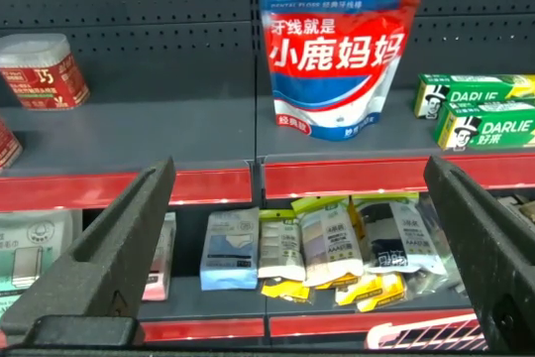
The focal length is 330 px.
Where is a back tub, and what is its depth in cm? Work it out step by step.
Pixel: (42, 69)
Endpoints: (8, 85), (74, 56)
Apparent span = √((74 − 8)² + (85 − 56)²) = 72 px
True span ≈ 9.0 cm
Distance = focal length × true span / apparent span = 330 × 9.0 / 72 = 41.2 cm
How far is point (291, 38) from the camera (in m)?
0.313
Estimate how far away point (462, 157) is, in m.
0.364
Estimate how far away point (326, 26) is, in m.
0.312
